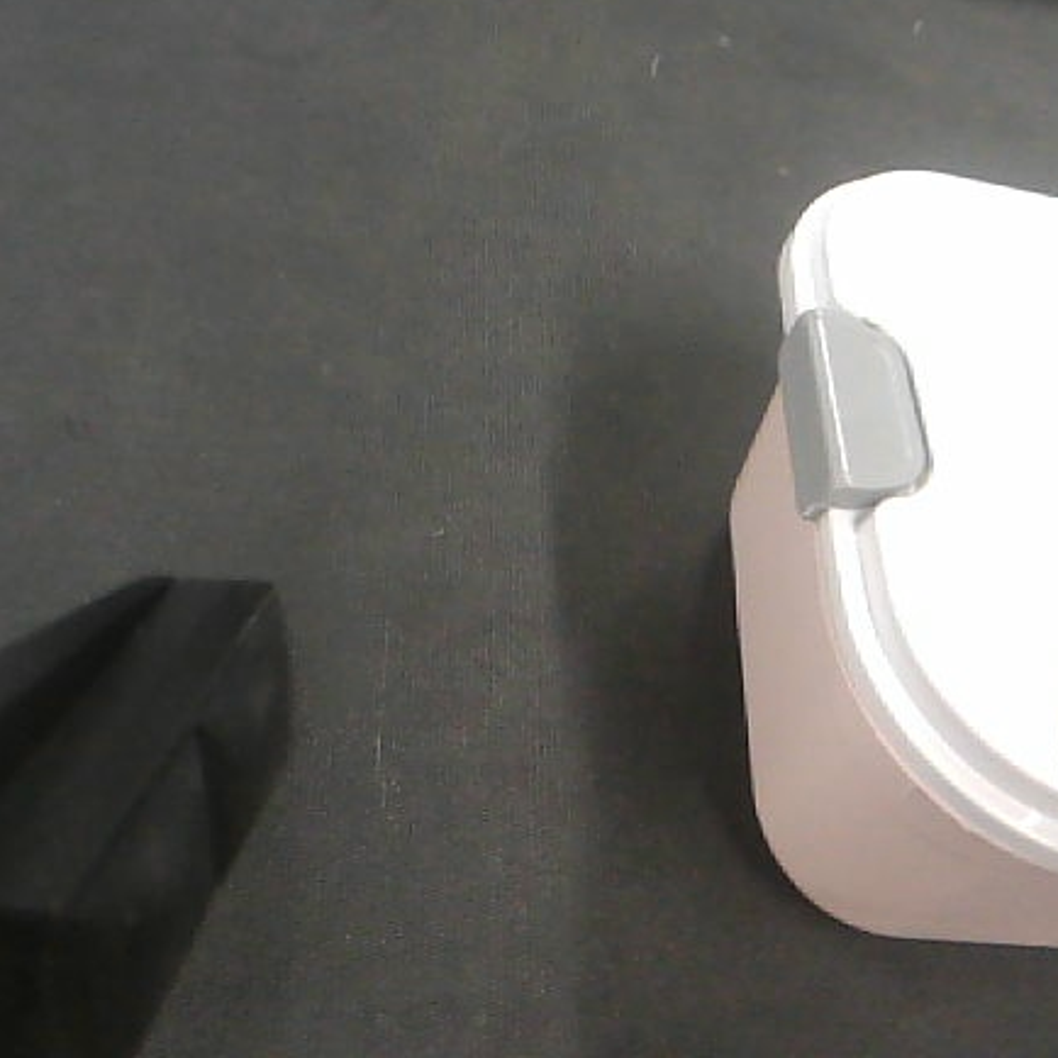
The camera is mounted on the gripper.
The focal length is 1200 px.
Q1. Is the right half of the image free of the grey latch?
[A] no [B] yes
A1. [A]

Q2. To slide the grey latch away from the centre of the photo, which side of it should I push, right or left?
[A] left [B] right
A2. [A]

